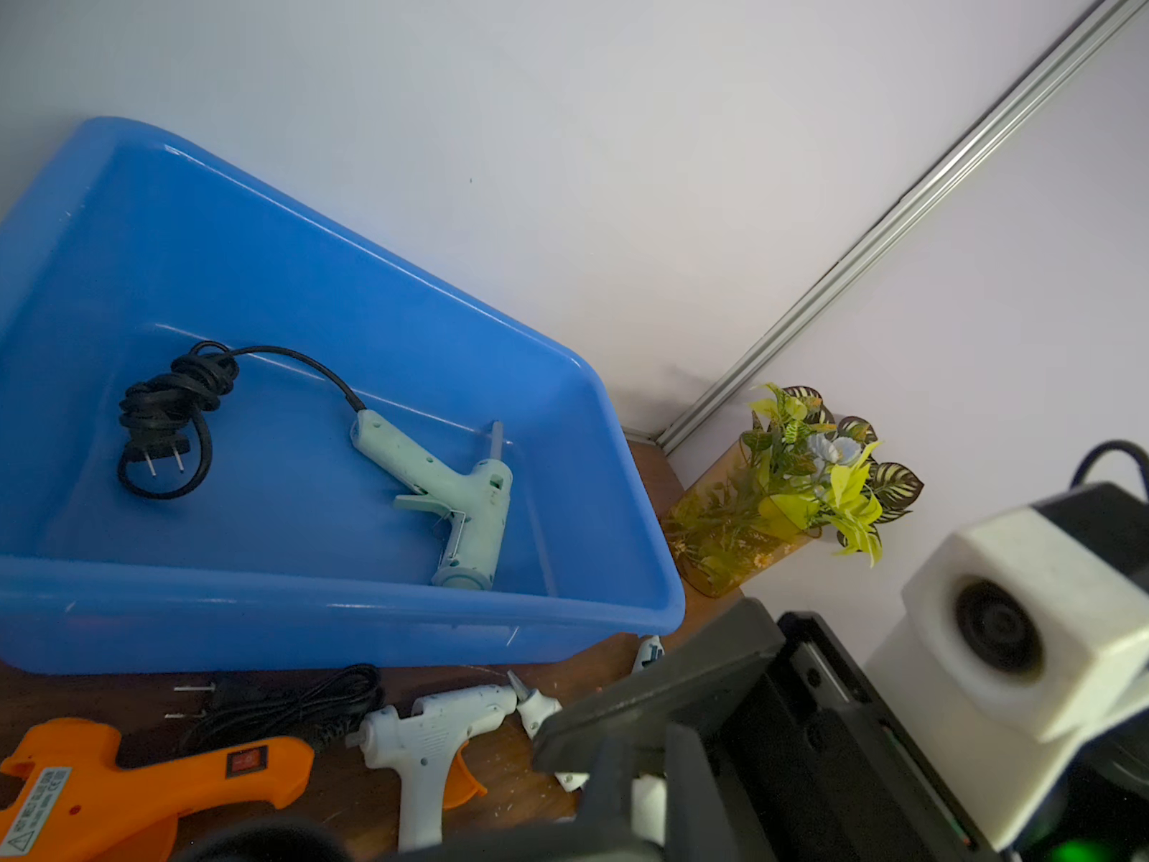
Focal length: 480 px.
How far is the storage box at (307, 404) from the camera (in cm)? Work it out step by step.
Real size ≈ 29.3 cm
Opposite edges: (303, 206), (314, 666)
Size in the image = √((314 - 303)² + (666 - 206)²) = 460 px
Depth = focal length × real size / size in the image = 480 × 29.3 / 460 = 30.6 cm
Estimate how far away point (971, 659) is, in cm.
10.5
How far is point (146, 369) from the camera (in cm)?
33.1
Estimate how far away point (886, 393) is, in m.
0.66
